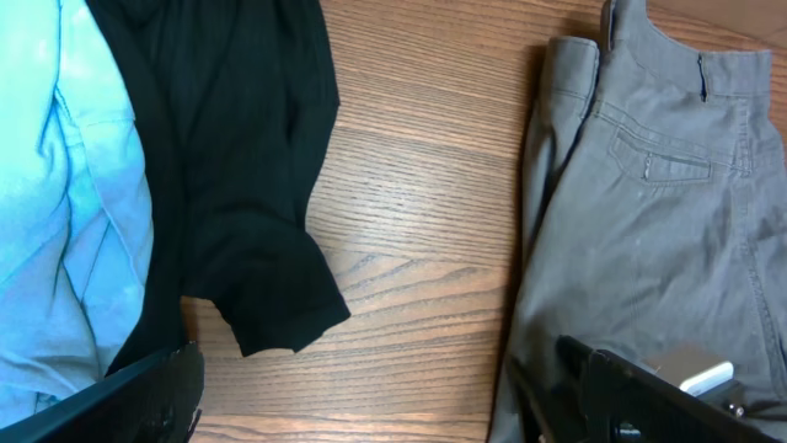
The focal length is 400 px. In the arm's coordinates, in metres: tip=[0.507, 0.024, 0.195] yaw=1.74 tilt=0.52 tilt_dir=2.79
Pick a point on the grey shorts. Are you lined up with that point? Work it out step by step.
Grey shorts: at (657, 177)
Where the gripper would land: (320, 269)
Gap right in the picture ≈ 0.290 m
Gap up in the picture ≈ 0.072 m
Picture right, in the arm's axes = (cos(yaw), sin(yaw)) = (cos(1.74), sin(1.74)) = (-0.168, 0.986)
Picture up, in the arm's axes = (-sin(yaw), cos(yaw)) = (-0.986, -0.168)
Move = gap right × picture right + gap up × picture up = 0.290 × (-0.168, 0.986) + 0.072 × (-0.986, -0.168) = (-0.120, 0.274) m
Target = tip + move = (0.507, 0.024) + (-0.120, 0.274) = (0.387, 0.298) m
Length of the move = √((-0.120)² + 0.274²) = 0.299 m
Lined up (within 0.02 m)? 0.299 ≥ 0.02, so no
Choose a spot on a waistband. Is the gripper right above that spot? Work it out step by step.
Waistband: at (731, 74)
Where the gripper would land: (320, 269)
Gap right in the picture ≈ 0.364 m
Gap up in the picture ≈ 0.168 m
Picture right, in the arm's axes = (cos(yaw), sin(yaw)) = (cos(1.74), sin(1.74)) = (-0.168, 0.986)
Picture up, in the arm's axes = (-sin(yaw), cos(yaw)) = (-0.986, -0.168)
Move = gap right × picture right + gap up × picture up = 0.364 × (-0.168, 0.986) + 0.168 × (-0.986, -0.168) = (-0.227, 0.331) m
Target = tip + move = (0.507, 0.024) + (-0.227, 0.331) = (0.280, 0.355) m
Length of the move = √((-0.227)² + 0.331²) = 0.401 m
Lined up (within 0.02 m)? 0.401 ≥ 0.02, so no
